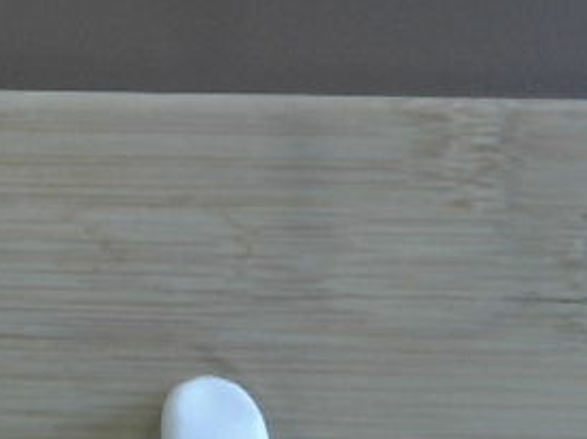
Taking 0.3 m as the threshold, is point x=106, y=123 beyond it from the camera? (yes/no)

No

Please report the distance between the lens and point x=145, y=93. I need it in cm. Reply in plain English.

Along the camera's viewing axis, point x=145, y=93 is 18.3 cm out.

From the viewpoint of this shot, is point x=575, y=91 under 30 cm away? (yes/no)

Yes

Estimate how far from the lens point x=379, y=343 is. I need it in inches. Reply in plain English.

In this image, the depth of point x=379, y=343 is roughly 6.8 in.

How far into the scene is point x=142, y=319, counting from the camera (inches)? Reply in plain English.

The camera is separated from point x=142, y=319 by 6.7 in.

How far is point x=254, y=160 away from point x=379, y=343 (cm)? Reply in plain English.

The distance separating point x=254, y=160 and point x=379, y=343 is roughly 3.8 cm.

